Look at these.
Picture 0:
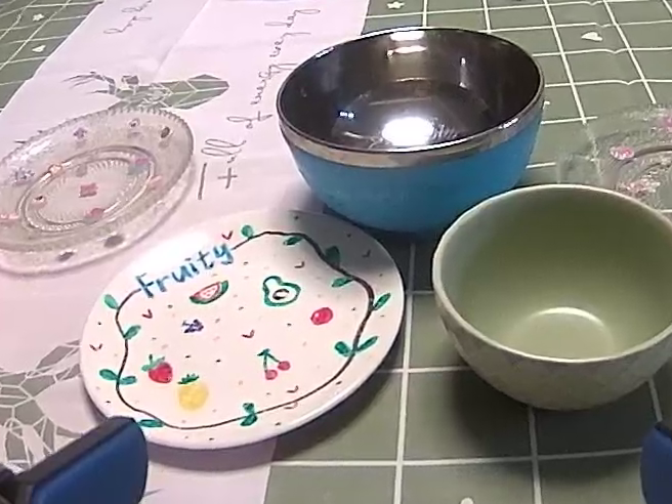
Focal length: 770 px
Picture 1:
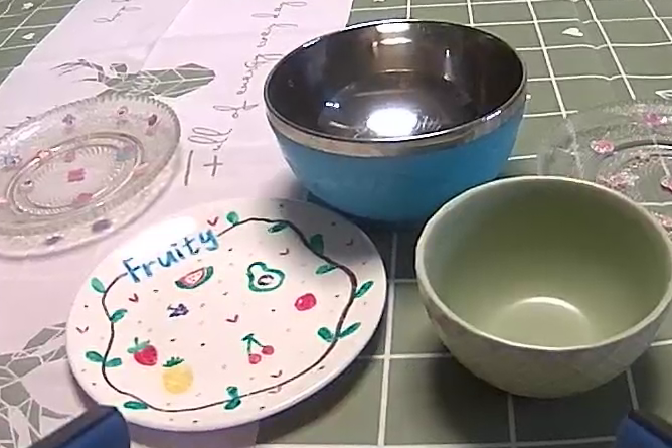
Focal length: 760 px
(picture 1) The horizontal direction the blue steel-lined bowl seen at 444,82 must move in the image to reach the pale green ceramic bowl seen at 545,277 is right.
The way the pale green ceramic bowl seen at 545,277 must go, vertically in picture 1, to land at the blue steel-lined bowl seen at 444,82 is up.
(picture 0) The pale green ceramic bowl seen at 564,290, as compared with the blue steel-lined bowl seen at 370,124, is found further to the right in the image.
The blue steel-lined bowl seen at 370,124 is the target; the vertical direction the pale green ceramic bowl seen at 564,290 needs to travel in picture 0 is up.
